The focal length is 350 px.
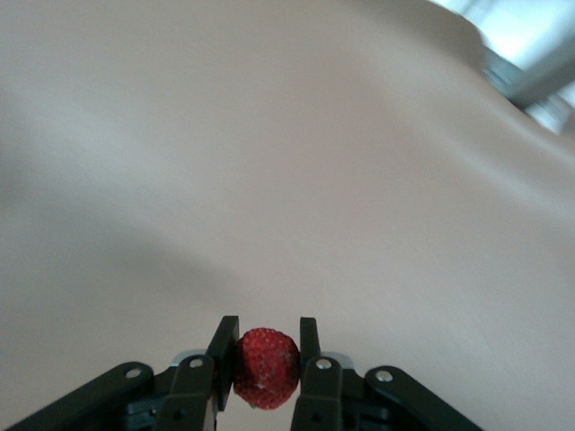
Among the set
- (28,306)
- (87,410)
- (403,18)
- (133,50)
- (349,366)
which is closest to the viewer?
(87,410)

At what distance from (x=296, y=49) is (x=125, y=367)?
307 millimetres

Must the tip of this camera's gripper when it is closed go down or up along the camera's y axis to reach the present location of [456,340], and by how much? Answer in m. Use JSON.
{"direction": "down", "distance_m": 0.045}

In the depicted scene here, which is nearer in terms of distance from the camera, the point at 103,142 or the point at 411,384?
the point at 411,384

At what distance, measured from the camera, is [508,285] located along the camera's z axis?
0.31 m

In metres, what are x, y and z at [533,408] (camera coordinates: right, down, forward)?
(0.213, 0.166, 0.303)

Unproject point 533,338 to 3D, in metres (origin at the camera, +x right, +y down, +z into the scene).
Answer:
(0.218, 0.107, 0.310)

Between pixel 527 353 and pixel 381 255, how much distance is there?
15.8 centimetres

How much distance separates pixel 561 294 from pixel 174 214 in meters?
0.36

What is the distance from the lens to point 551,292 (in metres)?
0.32

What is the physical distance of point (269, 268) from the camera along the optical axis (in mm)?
302

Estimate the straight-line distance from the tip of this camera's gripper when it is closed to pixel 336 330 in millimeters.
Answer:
148

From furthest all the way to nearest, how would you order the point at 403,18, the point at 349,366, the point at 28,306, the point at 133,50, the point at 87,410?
1. the point at 403,18
2. the point at 133,50
3. the point at 28,306
4. the point at 349,366
5. the point at 87,410

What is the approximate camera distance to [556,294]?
31.6cm

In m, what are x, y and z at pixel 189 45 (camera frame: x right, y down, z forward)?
(-0.094, -0.162, 0.322)

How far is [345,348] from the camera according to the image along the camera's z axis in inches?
11.74

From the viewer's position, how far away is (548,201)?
32.7 cm

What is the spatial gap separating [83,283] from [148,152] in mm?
125

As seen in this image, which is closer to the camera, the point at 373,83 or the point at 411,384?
the point at 411,384

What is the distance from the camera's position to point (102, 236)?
297mm

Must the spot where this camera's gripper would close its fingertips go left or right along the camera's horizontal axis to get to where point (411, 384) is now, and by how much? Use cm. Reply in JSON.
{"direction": "right", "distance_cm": 4.8}

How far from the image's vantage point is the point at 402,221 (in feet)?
1.03

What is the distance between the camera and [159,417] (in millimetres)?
84

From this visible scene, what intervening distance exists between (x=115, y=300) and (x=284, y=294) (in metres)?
0.14

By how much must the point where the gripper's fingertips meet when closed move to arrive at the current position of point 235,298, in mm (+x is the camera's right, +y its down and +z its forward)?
(-36, 6, 134)

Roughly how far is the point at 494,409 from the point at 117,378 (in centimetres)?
32.4

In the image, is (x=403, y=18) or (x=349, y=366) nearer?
(x=349, y=366)
